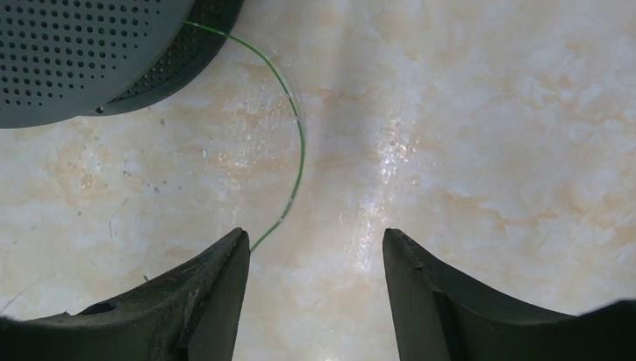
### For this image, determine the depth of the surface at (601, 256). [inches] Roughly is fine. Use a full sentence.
The surface at (601, 256) appears at a camera distance of 9 in.

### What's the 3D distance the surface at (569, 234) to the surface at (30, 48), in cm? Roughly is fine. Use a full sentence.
The straight-line distance between the surface at (569, 234) and the surface at (30, 48) is 30 cm.

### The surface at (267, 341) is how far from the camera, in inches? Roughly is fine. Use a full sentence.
In camera coordinates, the surface at (267, 341) has a depth of 10 in.

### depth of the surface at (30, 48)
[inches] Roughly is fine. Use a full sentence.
In camera coordinates, the surface at (30, 48) has a depth of 6 in.

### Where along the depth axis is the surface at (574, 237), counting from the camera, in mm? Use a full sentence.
The z-distance from the camera to the surface at (574, 237) is 237 mm.

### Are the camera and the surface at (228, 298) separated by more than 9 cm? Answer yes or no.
yes

